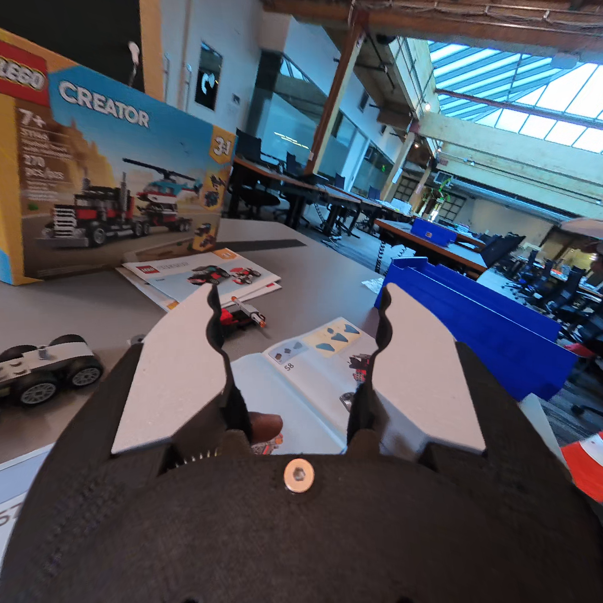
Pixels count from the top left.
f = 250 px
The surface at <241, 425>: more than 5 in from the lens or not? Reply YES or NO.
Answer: YES
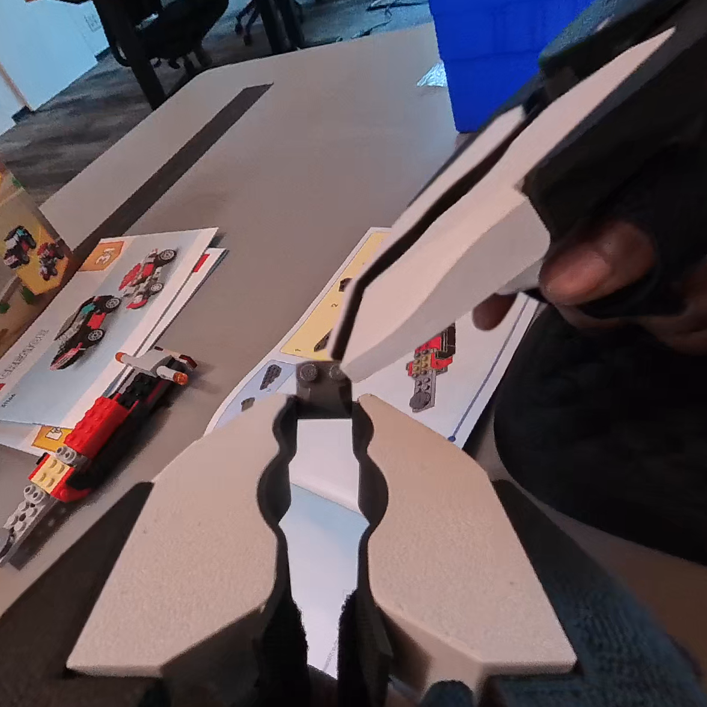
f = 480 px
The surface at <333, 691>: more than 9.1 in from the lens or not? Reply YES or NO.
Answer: NO
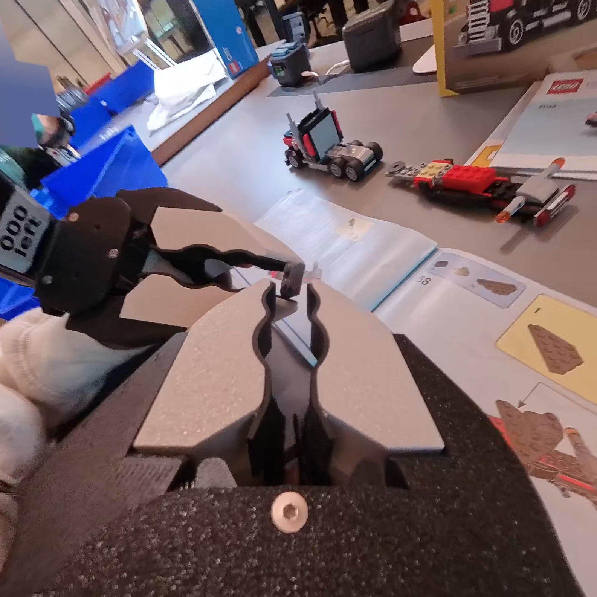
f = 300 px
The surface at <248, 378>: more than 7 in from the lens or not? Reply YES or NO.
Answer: NO
